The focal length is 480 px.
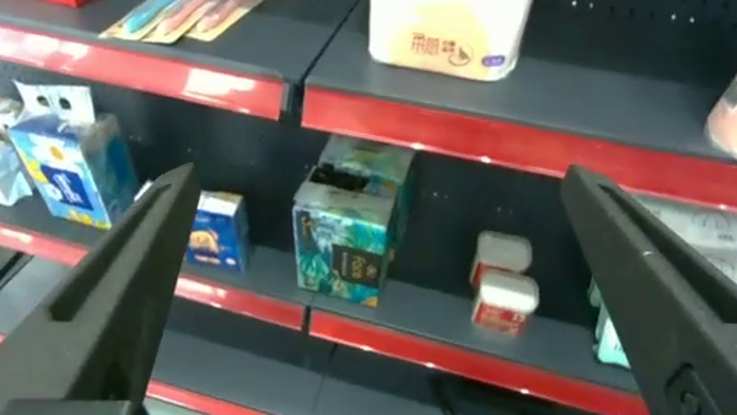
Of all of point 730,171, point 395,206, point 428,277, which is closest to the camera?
point 730,171

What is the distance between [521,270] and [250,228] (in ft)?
1.496

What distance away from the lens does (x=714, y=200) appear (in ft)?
1.456

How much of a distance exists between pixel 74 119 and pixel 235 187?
30.3cm

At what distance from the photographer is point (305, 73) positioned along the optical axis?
48.5cm

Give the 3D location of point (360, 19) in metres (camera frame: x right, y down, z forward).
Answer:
(-0.010, -0.231, 0.583)

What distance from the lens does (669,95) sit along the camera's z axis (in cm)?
51.2

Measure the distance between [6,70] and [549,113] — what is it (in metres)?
1.039

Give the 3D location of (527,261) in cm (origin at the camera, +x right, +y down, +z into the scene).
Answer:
(24.6, 8.5, 75.2)

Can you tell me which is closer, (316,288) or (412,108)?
(412,108)

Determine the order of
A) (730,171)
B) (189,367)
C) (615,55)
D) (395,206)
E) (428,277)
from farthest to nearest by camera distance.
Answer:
(189,367), (428,277), (395,206), (615,55), (730,171)

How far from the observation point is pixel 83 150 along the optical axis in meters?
0.677

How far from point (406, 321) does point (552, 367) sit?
218mm

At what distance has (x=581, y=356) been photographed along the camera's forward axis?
729 millimetres

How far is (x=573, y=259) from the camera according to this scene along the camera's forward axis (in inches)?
33.43

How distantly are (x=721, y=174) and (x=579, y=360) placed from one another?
1.270 ft

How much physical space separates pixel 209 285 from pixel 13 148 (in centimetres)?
42.7

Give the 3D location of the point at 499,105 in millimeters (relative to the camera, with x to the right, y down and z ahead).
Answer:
(127, -99, 469)

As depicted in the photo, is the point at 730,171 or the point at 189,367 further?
the point at 189,367

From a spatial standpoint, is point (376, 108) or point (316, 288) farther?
point (316, 288)

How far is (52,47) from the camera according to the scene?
50.8 centimetres

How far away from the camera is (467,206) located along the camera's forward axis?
0.843m

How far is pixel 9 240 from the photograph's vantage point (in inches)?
31.01
